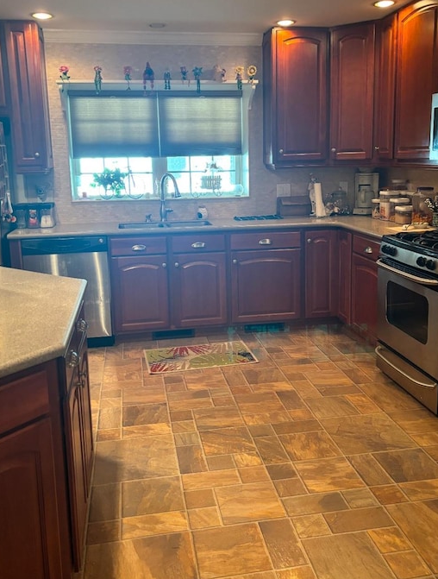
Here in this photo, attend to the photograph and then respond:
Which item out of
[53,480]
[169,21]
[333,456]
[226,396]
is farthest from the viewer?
[169,21]

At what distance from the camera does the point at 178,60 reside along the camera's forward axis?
4566mm

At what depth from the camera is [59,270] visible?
13.7ft

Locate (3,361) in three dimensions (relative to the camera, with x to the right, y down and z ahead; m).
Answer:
(-0.56, 0.19, 1.47)

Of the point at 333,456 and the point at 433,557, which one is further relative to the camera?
the point at 333,456

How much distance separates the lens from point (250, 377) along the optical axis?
3.70m

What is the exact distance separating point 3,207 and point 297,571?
3.16 metres

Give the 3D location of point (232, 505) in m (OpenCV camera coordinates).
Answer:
(0.06, 0.90, 2.37)

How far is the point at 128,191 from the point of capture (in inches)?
189

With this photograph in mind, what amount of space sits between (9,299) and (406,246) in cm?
219

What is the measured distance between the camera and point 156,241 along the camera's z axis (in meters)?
4.28

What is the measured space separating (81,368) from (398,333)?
6.52 feet

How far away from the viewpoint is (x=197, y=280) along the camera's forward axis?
4.41 metres

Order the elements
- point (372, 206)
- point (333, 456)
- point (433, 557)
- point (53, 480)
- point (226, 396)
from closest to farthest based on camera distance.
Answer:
point (53, 480), point (433, 557), point (333, 456), point (226, 396), point (372, 206)

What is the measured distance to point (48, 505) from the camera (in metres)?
1.66

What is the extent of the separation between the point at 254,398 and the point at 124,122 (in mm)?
2580

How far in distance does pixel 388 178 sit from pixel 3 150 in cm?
314

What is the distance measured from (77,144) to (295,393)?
2.72 m

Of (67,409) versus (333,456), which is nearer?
(67,409)

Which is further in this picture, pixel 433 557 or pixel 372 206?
pixel 372 206

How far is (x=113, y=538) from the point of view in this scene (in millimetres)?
2184

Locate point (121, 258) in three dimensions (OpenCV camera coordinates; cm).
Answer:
(-75, -24, 425)

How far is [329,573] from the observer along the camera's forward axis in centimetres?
197
